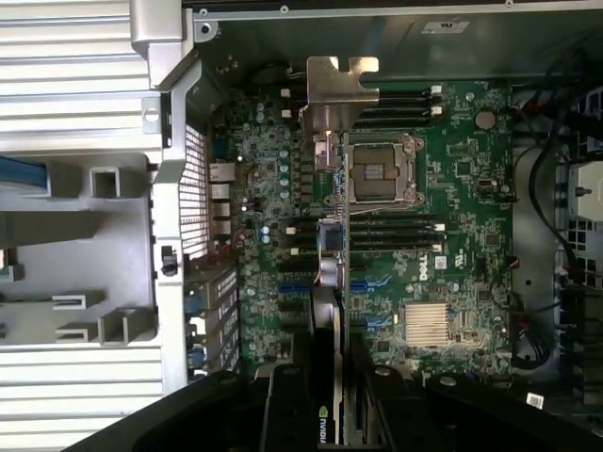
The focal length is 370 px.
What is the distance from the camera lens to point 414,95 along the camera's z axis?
37.0 centimetres

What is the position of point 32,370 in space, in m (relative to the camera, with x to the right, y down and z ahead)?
(-0.307, 0.160, 0.419)

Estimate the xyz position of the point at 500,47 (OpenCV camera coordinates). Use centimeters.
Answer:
(16.2, -14.9, 30.0)

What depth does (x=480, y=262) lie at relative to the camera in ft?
1.235

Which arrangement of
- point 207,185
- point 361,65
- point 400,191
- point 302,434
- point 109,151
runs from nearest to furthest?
point 302,434
point 361,65
point 207,185
point 400,191
point 109,151

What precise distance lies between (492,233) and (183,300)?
31.1 cm

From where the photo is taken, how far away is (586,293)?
31.3 centimetres

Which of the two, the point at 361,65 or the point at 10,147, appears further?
the point at 10,147

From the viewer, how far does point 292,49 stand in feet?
0.968

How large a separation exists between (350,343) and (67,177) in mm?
366

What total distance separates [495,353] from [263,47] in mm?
371

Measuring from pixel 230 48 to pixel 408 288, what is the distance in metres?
0.278

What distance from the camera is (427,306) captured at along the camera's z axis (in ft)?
1.253

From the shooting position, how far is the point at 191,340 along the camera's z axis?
274 mm

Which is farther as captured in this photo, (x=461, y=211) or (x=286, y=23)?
(x=461, y=211)

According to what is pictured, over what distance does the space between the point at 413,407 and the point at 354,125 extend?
0.318 m

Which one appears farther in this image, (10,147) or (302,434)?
(10,147)

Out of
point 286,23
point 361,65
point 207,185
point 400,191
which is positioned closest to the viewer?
point 361,65

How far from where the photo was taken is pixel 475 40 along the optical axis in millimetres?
287

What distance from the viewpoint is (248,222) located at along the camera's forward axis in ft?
1.234

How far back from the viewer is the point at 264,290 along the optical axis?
0.387 m

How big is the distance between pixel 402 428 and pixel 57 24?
0.500m

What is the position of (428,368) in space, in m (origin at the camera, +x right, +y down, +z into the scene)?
(0.133, 0.146, 0.390)
